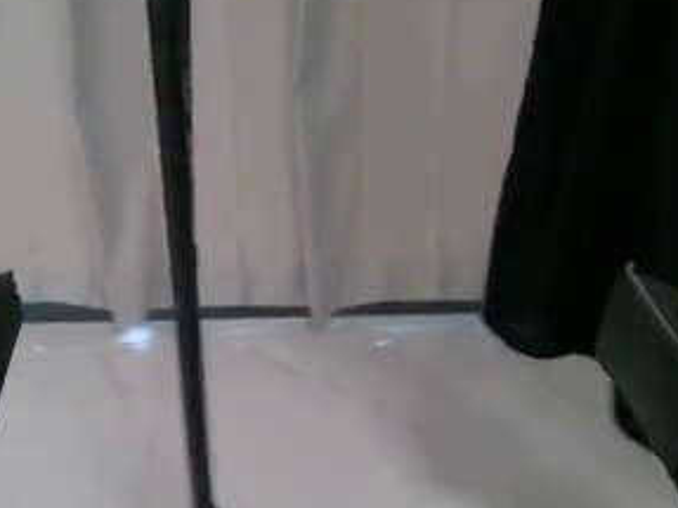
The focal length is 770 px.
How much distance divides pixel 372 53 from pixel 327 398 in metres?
0.638

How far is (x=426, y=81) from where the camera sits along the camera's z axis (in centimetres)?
149.8

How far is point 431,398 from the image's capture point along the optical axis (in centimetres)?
135.7

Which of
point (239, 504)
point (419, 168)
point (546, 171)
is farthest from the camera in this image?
point (419, 168)

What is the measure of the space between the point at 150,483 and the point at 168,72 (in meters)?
0.755

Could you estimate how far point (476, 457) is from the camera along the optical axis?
1.224 m

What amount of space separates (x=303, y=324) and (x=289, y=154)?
342mm

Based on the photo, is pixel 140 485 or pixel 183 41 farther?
pixel 140 485

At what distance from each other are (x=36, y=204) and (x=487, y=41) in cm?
91.7

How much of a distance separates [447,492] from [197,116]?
812 mm

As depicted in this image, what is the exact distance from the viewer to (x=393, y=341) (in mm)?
1519

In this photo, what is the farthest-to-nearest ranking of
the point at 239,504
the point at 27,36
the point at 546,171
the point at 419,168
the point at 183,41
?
the point at 419,168 → the point at 27,36 → the point at 239,504 → the point at 546,171 → the point at 183,41

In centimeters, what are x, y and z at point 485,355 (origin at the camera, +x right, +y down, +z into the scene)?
(27.6, 19.7, 148.9)

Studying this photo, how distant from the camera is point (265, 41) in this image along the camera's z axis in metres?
1.413

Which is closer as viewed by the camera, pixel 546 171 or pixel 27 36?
pixel 546 171

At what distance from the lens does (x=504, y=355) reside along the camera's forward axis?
58.63 inches

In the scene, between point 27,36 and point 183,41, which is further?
point 27,36

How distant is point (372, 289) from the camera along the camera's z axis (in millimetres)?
1636

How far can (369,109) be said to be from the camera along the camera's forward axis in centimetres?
150.3

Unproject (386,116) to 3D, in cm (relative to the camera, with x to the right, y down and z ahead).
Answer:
(8.7, -26.0, 151.5)

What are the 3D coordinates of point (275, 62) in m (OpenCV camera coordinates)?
(-0.120, -0.350, 1.433)

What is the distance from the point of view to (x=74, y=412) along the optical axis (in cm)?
124.9

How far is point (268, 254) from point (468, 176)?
433 millimetres
